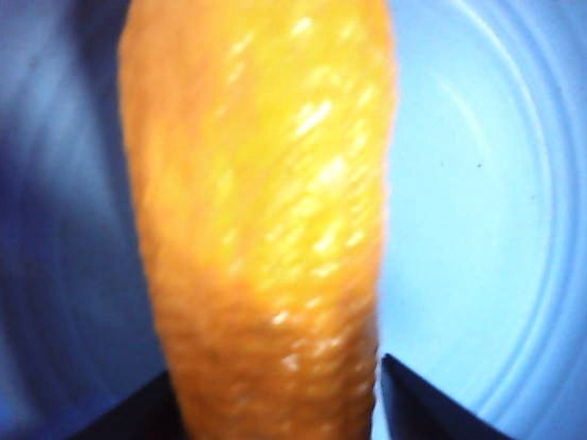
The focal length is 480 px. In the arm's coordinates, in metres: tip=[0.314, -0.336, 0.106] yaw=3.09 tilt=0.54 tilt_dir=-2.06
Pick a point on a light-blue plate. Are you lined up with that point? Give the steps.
Light-blue plate: at (499, 280)
Going straight down, the gripper lands at: (292, 369)
Offset right in the picture: about 0.082 m
Offset up in the picture: about 0.026 m
Picture right, in the arm's axes = (cos(yaw), sin(yaw)) = (cos(3.09), sin(3.09)) = (-0.999, 0.052)
Picture up, in the arm's axes = (-sin(yaw), cos(yaw)) = (-0.052, -0.999)
Move = offset right * picture right + offset up * picture up = 0.082 * (-0.999, 0.052) + 0.026 * (-0.052, -0.999) = (-0.083, -0.022) m
New position = tip + move = (0.314, -0.336) + (-0.083, -0.022) = (0.231, -0.358) m
Length of the move = sqrt((-0.083)^2 + (-0.022)^2) = 0.086 m
Lined up (within 0.02 m)? 0.086 >= 0.02, so no
